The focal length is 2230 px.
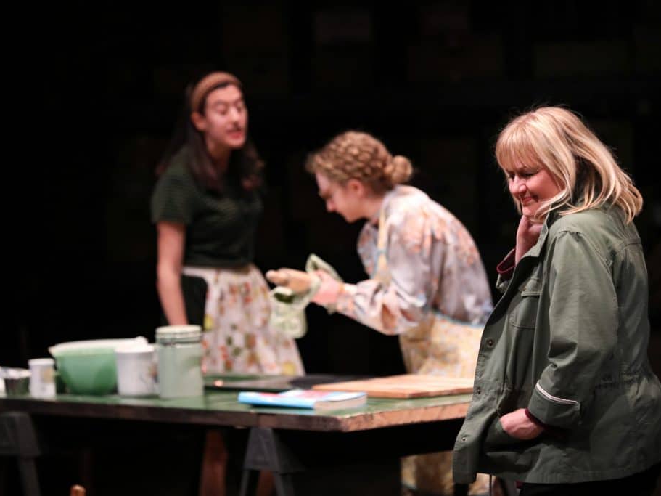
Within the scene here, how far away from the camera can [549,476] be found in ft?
14.2

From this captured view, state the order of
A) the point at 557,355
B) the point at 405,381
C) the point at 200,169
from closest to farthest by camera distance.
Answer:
1. the point at 557,355
2. the point at 405,381
3. the point at 200,169

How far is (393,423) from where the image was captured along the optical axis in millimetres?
5287

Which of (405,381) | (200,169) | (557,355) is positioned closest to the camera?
(557,355)

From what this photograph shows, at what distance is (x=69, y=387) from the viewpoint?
6.42m

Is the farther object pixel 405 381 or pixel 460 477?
pixel 405 381

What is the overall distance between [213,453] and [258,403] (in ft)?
5.39

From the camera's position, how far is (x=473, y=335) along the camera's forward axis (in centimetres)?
653

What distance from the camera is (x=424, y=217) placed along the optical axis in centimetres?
644

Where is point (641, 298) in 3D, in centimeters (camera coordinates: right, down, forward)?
(62, 10, 441)

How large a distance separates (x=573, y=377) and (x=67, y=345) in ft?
8.67

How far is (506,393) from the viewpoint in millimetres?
4464

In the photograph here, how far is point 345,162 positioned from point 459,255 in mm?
454

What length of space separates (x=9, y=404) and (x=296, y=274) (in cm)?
90

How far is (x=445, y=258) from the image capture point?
21.2ft

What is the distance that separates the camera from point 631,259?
438cm

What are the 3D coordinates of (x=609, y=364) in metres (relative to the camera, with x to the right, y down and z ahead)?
(0.54, 0.23, 4.32)

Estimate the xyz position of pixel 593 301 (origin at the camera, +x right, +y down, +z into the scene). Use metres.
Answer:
(0.50, 0.10, 4.20)

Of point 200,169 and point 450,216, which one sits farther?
point 200,169

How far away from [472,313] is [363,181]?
52 centimetres

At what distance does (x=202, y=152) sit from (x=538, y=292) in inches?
148

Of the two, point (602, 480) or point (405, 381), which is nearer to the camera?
point (602, 480)

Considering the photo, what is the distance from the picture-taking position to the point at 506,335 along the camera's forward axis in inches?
177
